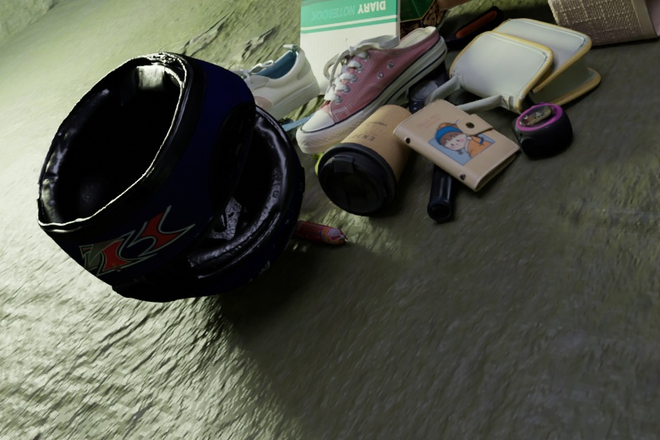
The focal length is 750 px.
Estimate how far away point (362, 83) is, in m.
0.91
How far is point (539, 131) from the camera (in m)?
0.77
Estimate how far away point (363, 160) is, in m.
0.80
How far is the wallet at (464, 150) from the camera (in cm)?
81.5
